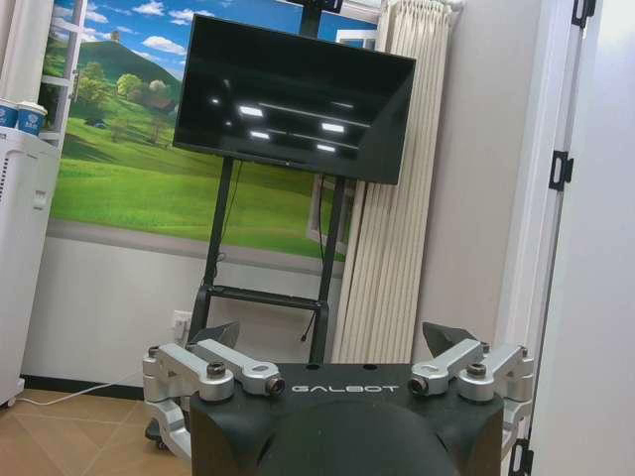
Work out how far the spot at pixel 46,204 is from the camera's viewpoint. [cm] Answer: approx. 152.1 centimeters
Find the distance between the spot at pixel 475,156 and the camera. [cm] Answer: approx. 157.5 centimeters
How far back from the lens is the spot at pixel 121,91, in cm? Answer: approx. 178.9 centimeters
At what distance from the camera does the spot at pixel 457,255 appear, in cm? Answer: approx. 159.4 centimeters
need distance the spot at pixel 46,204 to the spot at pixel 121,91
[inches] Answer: approx. 25.0 inches
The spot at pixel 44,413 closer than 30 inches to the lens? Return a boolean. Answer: false
